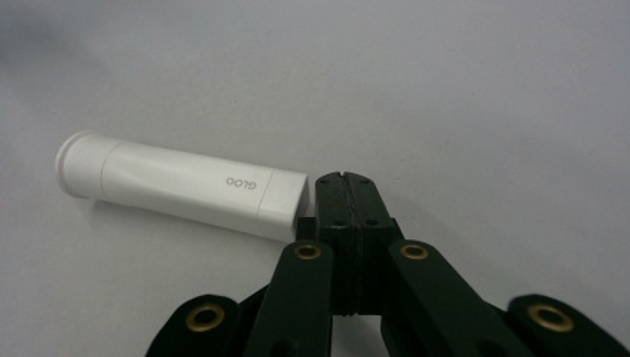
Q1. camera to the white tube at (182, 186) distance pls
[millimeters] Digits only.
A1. 109

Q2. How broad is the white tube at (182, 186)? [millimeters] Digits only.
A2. 23

